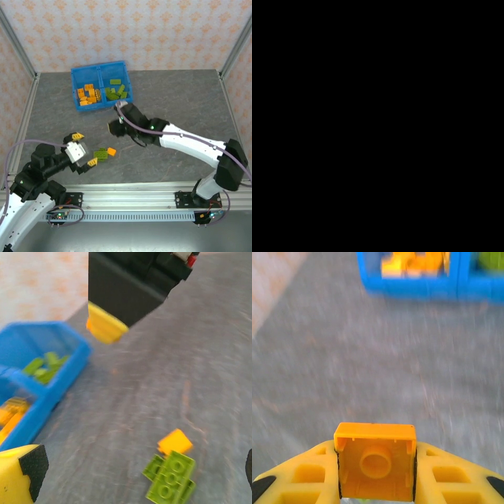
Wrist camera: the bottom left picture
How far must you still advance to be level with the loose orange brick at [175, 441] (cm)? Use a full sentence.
The forward offset of the loose orange brick at [175, 441] from the gripper's fingertips along the tool axis is 16.1 centimeters.
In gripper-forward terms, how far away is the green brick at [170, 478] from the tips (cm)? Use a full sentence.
In the pointing direction, the distance still to close between the jaws and the green brick at [170, 478] is 10.1 centimeters.
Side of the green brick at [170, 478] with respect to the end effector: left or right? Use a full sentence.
The lateral correction needed for the green brick at [170, 478] is to the right.
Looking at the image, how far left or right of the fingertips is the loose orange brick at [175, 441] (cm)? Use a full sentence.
Measured sideways from the fingers, the position of the loose orange brick at [175, 441] is 4.1 centimeters right.
